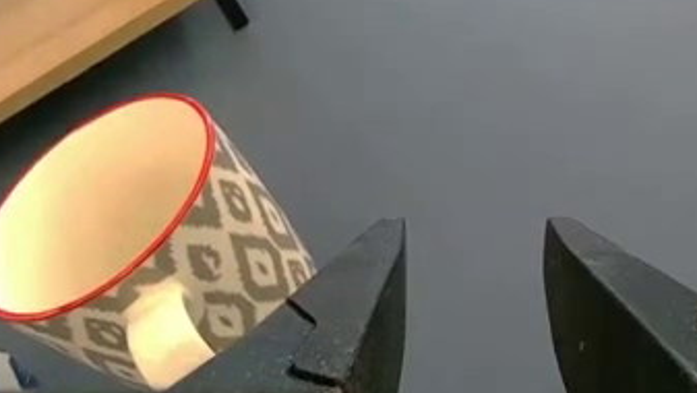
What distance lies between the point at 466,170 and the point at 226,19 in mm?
225

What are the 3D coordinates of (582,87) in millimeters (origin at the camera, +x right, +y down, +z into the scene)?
(108, -50, 299)

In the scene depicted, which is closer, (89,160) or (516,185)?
(89,160)

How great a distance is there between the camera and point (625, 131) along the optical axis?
0.275 metres

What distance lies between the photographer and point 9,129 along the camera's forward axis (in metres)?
0.487

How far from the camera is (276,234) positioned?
22.9 cm

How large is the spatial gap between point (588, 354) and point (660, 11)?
276 millimetres

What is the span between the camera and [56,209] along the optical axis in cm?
23.4

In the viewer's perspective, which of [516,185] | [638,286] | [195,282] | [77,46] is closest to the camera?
[638,286]

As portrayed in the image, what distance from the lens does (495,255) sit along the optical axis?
0.267 metres

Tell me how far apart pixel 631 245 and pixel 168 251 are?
164mm

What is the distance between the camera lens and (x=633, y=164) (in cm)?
26.4

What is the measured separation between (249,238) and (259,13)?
0.274 metres

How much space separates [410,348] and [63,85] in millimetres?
353

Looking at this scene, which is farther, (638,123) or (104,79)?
(104,79)

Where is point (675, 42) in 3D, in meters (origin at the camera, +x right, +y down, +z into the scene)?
(0.151, -0.071, 0.292)

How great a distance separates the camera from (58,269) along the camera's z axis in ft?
0.738

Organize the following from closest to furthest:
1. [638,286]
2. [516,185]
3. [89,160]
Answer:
[638,286] → [89,160] → [516,185]

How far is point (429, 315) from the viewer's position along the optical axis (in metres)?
0.264

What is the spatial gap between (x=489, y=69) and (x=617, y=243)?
0.397ft

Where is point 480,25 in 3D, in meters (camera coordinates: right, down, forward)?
(0.072, -0.092, 0.353)

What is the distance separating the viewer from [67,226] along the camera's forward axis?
0.232 m

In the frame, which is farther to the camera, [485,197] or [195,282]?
[485,197]
